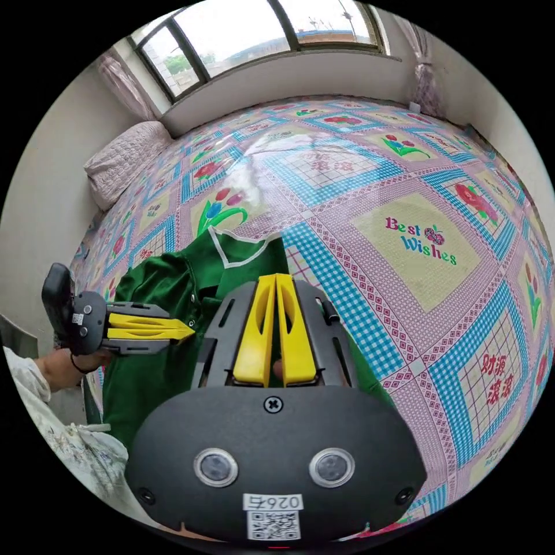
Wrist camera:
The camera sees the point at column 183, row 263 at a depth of 31 centimetres.
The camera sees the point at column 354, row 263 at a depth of 24 centimetres.
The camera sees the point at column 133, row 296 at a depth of 35 centimetres.
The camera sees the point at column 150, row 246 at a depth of 45 centimetres.
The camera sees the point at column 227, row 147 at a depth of 60 centimetres.
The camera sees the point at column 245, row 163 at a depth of 46 centimetres.
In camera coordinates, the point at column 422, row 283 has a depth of 19 centimetres.
